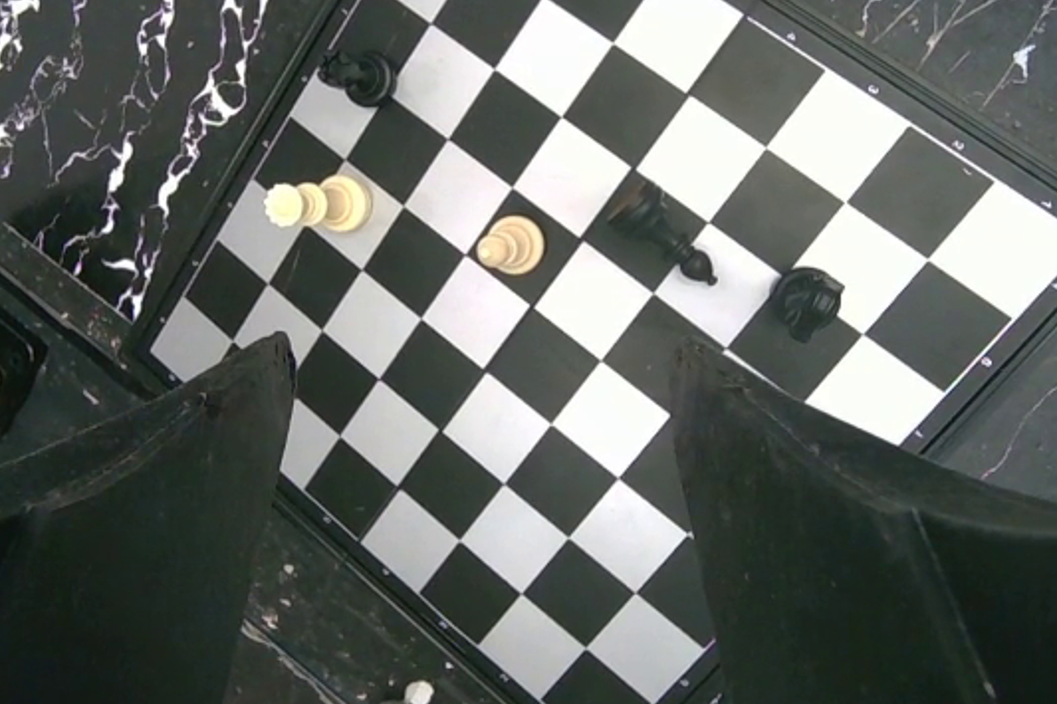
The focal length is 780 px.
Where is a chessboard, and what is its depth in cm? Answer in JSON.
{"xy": [703, 147], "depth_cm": 30.4}
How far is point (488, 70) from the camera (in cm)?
32.8
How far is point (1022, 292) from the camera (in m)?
0.28
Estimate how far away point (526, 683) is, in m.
0.35
